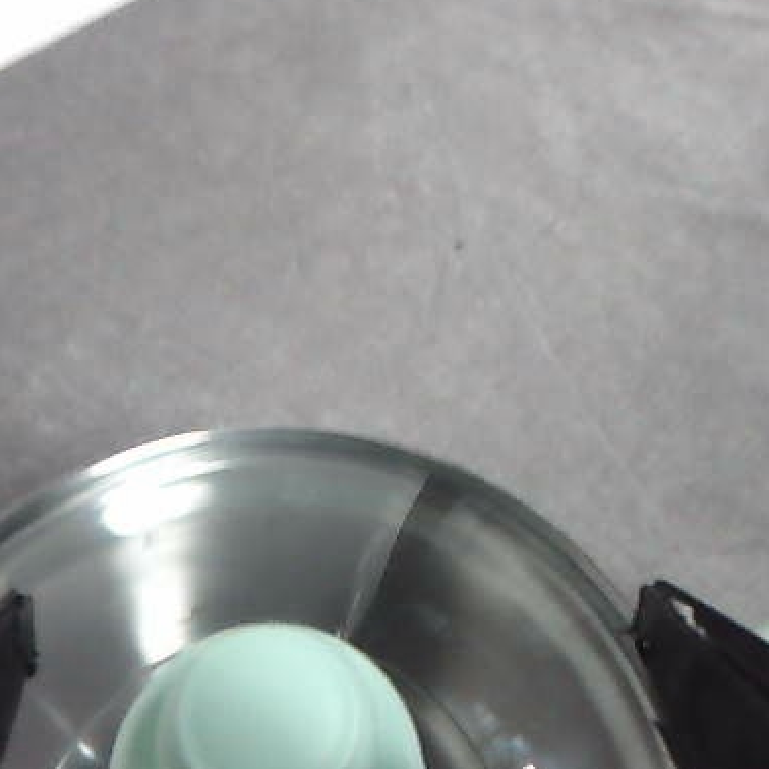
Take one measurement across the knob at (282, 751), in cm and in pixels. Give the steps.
Physical size ≈ 5.0 cm
Endpoints: (112, 751), (422, 751)
Size in the image = 422 − 112 = 310 px
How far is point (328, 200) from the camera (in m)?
0.476
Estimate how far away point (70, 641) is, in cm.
20.5
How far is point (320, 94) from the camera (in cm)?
53.2
